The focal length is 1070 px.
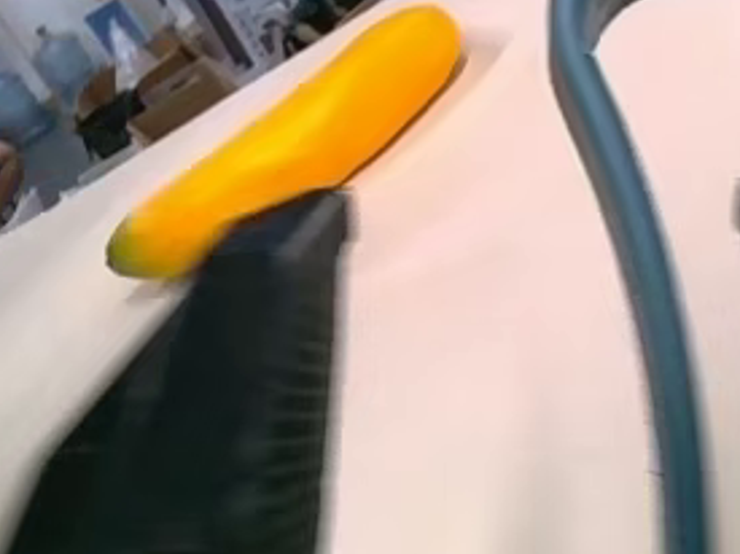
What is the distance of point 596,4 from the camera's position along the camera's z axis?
0.087 meters

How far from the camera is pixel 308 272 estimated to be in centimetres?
8.5

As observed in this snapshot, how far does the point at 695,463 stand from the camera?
83 mm

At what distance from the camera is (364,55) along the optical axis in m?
0.437

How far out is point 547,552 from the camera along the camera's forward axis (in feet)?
0.625

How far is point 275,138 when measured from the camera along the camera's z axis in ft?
1.382
